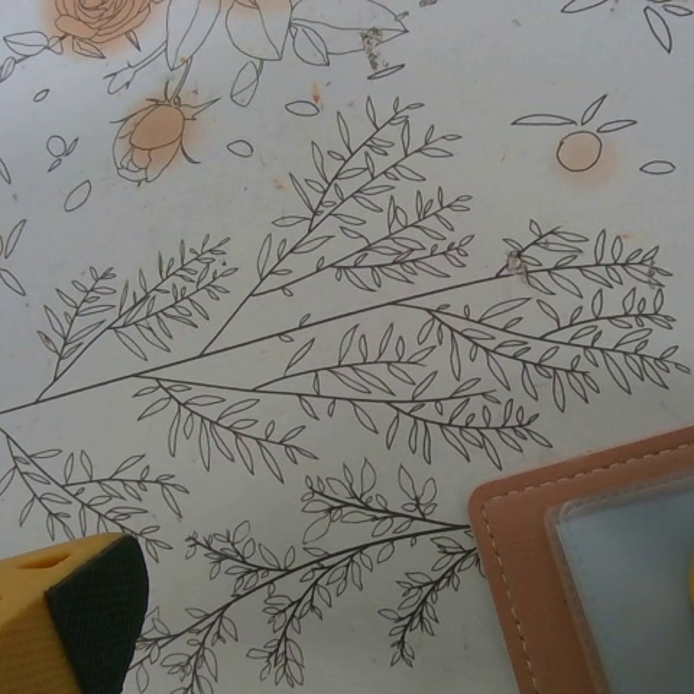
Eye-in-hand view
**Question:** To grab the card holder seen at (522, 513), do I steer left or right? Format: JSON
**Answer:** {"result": "right"}

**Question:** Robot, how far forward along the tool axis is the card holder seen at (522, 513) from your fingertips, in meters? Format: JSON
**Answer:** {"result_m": 0.011}

